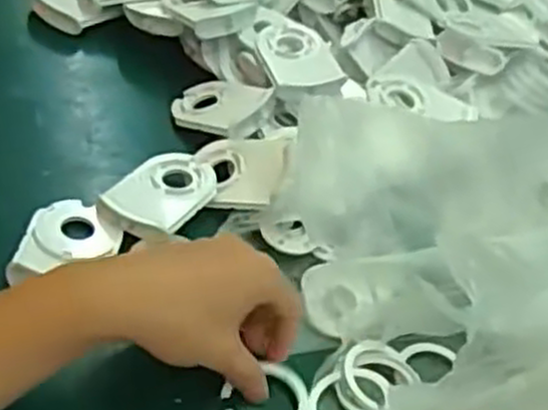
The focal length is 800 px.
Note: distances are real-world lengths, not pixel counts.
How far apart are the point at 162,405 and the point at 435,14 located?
1.387 ft

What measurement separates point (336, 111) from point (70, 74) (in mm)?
249

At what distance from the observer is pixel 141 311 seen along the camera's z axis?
38.9cm

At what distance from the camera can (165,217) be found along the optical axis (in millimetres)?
540

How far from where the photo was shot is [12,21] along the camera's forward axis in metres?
0.70

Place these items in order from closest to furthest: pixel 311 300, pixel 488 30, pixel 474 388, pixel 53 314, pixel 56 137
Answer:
1. pixel 53 314
2. pixel 474 388
3. pixel 311 300
4. pixel 56 137
5. pixel 488 30

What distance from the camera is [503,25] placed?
70.4 cm

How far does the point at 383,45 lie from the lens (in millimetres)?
683

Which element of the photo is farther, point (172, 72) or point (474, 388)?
point (172, 72)

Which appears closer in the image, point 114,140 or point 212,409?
point 212,409

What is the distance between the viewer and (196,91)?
2.139 ft

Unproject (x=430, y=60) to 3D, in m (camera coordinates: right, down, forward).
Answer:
(0.130, -0.120, 0.671)

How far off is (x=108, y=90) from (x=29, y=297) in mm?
300

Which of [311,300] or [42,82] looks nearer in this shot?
[311,300]

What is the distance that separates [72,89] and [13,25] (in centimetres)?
10.2

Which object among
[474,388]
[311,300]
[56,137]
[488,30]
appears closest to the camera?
[474,388]

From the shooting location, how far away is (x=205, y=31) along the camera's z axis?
2.111 ft

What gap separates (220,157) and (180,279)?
0.665 ft

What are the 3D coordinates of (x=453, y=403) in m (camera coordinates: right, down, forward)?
(0.095, 0.106, 0.424)

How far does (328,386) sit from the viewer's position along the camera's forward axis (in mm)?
481

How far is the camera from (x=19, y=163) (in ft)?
1.85

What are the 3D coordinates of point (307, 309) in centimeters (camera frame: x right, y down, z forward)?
(2.2, 6.7, 51.1)

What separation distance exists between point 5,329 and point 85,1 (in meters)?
0.40
